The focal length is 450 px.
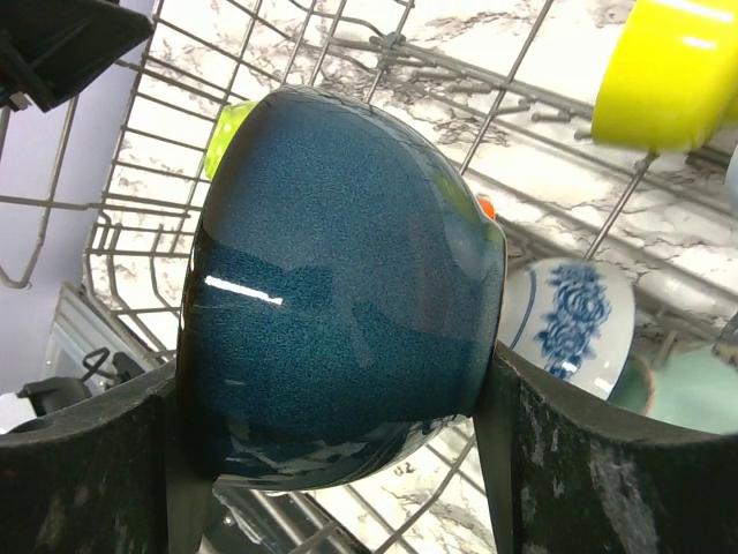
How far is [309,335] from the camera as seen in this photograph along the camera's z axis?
89 millimetres

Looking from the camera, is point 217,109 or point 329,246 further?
point 217,109

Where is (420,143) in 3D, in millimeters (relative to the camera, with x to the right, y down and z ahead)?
(12, -35, 114)

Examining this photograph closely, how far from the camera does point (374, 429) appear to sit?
98mm

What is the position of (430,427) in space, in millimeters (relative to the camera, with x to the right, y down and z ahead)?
(14, 35, 108)

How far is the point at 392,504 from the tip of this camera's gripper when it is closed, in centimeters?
31.4

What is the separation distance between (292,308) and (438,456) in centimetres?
33.4

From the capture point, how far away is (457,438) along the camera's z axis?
37.3 cm

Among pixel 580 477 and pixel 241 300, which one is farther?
pixel 241 300

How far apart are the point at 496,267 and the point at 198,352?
0.236 ft

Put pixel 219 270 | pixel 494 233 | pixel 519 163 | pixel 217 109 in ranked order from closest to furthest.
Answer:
pixel 219 270
pixel 494 233
pixel 519 163
pixel 217 109

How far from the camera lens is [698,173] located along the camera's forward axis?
0.291 metres

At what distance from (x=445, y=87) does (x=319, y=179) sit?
1.097 feet

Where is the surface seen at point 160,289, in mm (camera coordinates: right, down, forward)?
(-279, 11, 592)

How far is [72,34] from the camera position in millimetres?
252

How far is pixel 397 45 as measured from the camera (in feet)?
1.353

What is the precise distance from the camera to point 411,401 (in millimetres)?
100

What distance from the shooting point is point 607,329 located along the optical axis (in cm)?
20.2

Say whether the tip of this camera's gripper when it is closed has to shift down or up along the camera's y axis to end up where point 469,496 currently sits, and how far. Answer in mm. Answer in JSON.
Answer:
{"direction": "down", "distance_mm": 157}

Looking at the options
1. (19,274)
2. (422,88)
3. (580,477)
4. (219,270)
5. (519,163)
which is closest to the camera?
(580,477)

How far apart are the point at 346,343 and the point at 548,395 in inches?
1.61

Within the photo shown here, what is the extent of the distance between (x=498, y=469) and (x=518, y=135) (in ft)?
0.996

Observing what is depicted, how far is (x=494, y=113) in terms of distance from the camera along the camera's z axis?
1.193 feet

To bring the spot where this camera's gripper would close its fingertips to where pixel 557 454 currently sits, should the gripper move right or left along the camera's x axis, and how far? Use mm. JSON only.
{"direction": "right", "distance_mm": 36}

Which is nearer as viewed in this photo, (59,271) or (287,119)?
(287,119)

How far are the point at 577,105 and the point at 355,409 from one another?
0.322 metres

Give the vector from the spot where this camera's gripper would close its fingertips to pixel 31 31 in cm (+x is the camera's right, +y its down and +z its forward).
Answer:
(-17.6, -15.2, 8.9)
